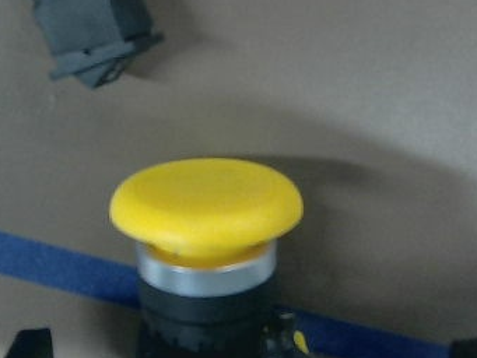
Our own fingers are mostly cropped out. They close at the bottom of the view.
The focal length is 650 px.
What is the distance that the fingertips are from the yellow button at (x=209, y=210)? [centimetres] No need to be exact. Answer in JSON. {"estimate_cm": 5}
